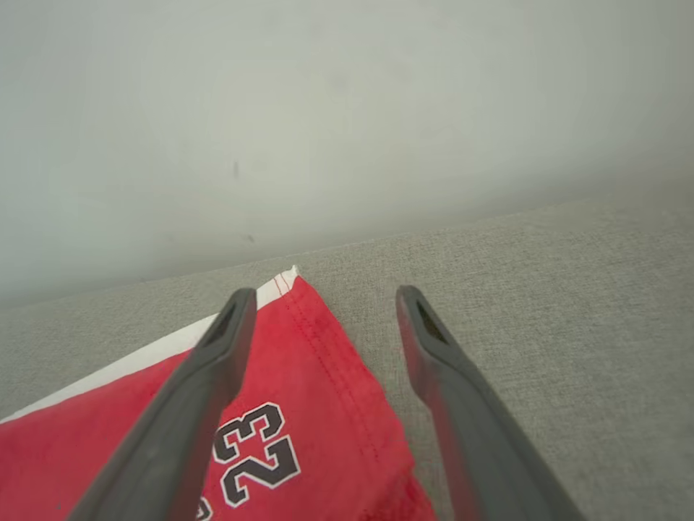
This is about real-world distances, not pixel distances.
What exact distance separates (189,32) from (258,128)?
0.079 m

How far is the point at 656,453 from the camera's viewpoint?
10.9 cm

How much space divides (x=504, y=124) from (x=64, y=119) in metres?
0.372

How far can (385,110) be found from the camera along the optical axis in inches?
11.58

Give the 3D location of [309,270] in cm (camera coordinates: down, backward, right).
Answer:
(0.6, -22.6, -2.5)

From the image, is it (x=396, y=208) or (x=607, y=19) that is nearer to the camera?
(x=607, y=19)

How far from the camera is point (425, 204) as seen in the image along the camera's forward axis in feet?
1.168

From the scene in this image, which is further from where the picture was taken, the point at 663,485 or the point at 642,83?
the point at 642,83

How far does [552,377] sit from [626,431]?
2.8 centimetres

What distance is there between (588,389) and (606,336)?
0.086ft

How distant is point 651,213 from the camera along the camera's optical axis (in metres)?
0.182

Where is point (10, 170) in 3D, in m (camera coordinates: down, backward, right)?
(-0.088, -0.330, -0.328)

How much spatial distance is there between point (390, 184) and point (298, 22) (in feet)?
0.488

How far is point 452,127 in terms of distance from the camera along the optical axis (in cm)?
30.4

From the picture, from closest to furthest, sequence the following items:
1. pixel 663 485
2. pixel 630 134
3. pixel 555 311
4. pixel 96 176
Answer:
pixel 663 485 → pixel 555 311 → pixel 630 134 → pixel 96 176

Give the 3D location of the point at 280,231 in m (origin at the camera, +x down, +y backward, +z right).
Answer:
(-0.031, -0.383, -0.072)

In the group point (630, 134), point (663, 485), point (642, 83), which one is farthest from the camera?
point (630, 134)

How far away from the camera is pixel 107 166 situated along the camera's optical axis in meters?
0.329

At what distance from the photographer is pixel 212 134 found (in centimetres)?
30.9

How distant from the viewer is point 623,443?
11.4 centimetres

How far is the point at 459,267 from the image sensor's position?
19.1 cm

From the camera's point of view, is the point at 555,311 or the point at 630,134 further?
the point at 630,134

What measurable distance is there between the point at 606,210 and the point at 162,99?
32.2 cm
